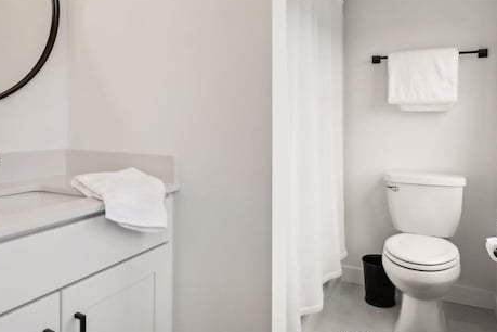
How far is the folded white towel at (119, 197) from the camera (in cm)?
118.4
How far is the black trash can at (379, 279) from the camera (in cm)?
222.1
